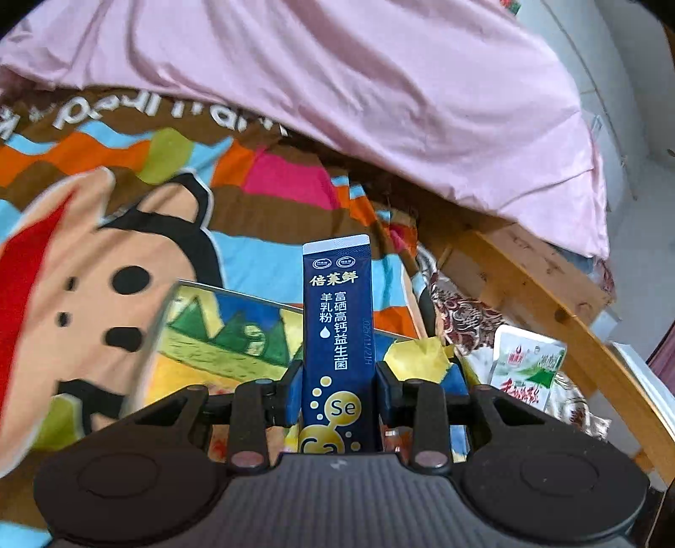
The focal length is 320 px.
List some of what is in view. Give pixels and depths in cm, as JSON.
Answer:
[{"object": "tall navy-blue milk-powder sachet", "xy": [338, 321], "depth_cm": 14.1}, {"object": "striped cartoon-monkey blanket", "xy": [106, 274], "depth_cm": 24.1}, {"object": "seaweed packet", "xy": [527, 367], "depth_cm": 21.3}, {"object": "shallow metal tin", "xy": [228, 333], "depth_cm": 31.0}]

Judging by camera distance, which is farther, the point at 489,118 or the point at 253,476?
the point at 489,118

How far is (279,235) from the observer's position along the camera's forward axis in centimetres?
39.3

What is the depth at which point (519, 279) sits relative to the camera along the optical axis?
1.723ft

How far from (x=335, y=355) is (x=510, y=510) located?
0.102 m

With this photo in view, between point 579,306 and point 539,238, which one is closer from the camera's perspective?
point 579,306

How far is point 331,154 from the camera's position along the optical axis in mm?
506

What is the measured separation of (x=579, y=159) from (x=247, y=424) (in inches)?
34.00

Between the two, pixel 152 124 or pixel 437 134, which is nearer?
pixel 152 124

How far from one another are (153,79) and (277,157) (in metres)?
0.257

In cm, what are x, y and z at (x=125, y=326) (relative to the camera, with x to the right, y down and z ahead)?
(-20.2, 3.2, 24.4)

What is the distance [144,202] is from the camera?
280 millimetres

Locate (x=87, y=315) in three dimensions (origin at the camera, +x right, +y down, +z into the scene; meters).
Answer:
(-0.230, 0.021, 0.216)

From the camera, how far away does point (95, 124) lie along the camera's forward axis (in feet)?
0.873

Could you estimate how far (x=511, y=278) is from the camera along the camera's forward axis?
54.1cm

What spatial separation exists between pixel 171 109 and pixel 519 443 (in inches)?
20.07

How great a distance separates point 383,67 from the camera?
0.421m

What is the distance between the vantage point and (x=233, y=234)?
35.6 centimetres
